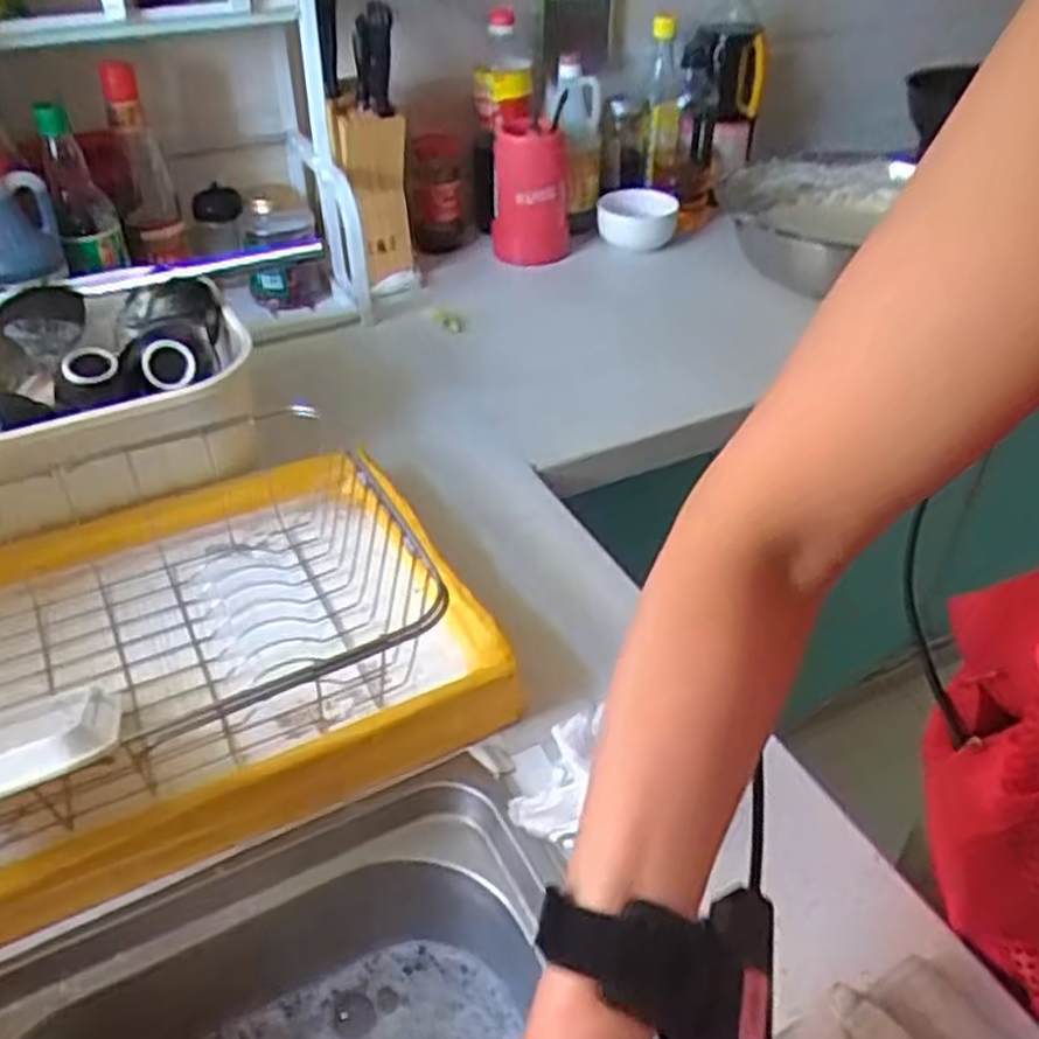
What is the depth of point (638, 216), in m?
1.177
